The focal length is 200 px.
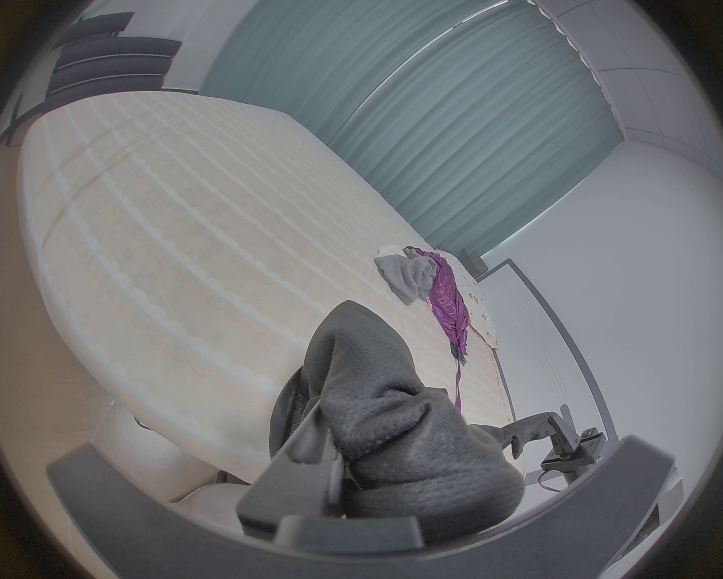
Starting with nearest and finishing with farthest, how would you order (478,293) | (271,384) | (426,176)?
1. (271,384)
2. (478,293)
3. (426,176)

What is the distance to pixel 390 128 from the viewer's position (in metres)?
1.242

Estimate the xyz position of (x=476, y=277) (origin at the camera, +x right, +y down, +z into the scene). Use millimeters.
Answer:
(1001, -106, 1544)

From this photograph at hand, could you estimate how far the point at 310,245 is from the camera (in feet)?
1.321

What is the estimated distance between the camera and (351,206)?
2.337ft

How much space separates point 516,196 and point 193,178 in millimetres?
2091

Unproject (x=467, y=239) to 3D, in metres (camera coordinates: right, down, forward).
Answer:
(1.010, -0.476, 1.679)

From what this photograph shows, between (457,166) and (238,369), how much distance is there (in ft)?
5.967

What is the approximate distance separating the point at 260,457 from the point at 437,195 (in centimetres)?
182.3

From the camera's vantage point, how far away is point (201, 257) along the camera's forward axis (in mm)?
218

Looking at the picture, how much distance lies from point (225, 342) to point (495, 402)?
98.5 centimetres

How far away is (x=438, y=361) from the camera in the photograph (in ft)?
1.687

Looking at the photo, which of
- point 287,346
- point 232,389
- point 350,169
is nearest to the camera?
point 232,389

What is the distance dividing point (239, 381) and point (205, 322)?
7.8cm

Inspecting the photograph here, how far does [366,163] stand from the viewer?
1.442 metres

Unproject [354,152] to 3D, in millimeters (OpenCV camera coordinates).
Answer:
(-54, -1123, 1397)

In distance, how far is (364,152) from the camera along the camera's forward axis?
1387 mm

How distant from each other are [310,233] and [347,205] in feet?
1.104

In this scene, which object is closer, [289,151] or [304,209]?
[304,209]

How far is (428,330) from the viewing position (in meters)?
0.573

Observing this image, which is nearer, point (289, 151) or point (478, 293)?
point (289, 151)

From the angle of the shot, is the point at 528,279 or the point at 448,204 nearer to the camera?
the point at 528,279

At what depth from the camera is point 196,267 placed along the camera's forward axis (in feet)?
0.680
